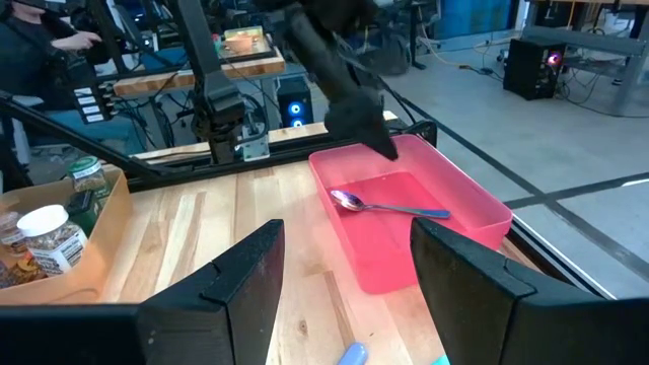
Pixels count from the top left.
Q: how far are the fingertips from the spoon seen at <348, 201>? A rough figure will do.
0.39 metres
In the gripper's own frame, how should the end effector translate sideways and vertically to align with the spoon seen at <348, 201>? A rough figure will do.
0.02 metres right, 0.15 metres down
